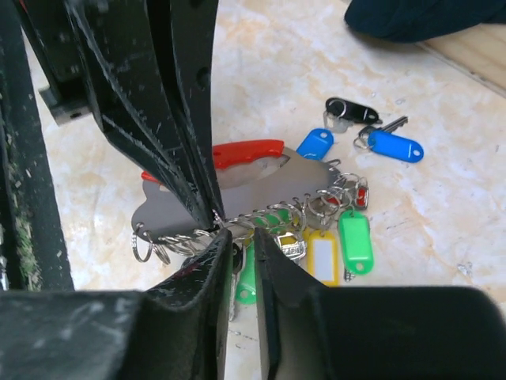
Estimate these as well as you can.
**Question:** If this picture were rotated 90 degrees counterclockwise, which of the blue tag near column 319, row 142 or the green tag near column 353, row 225 would be further left?
[a] the blue tag
[b] the green tag
**Answer:** a

**Question:** To crop the green tag near column 353, row 225 out of the photo while keeping the blue tag near column 319, row 142, which edge should you trim from: top or bottom?
[a] top
[b] bottom
**Answer:** b

